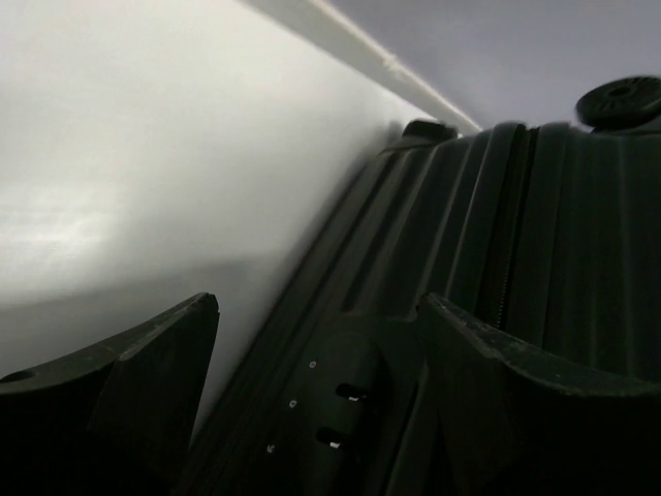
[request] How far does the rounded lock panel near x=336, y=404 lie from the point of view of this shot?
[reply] 149 millimeters
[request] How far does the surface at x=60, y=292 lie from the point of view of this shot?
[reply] 128 millimeters
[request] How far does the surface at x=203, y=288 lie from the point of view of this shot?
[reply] 178 millimeters
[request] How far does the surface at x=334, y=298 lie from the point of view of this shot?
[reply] 196 millimeters
